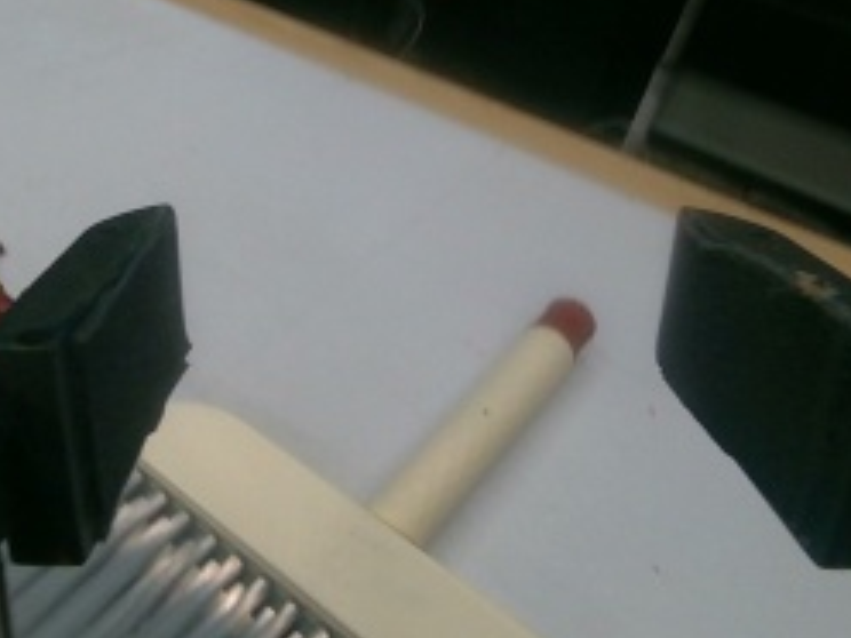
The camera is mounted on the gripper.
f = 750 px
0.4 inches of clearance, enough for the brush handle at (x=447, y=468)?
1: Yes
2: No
2

